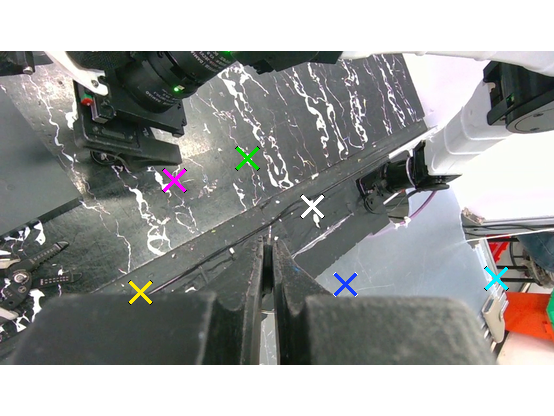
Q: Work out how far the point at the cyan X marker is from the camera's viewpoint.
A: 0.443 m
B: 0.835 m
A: B
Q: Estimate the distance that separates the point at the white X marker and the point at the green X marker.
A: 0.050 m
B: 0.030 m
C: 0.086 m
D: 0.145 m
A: D
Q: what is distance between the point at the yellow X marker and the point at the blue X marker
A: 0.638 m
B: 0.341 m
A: B
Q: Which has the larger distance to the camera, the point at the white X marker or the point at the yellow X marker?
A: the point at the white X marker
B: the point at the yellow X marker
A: A
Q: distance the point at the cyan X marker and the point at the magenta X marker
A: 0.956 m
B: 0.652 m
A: A
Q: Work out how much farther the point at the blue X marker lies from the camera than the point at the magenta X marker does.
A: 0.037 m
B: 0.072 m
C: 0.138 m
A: C
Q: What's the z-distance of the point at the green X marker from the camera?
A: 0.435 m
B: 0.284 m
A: A
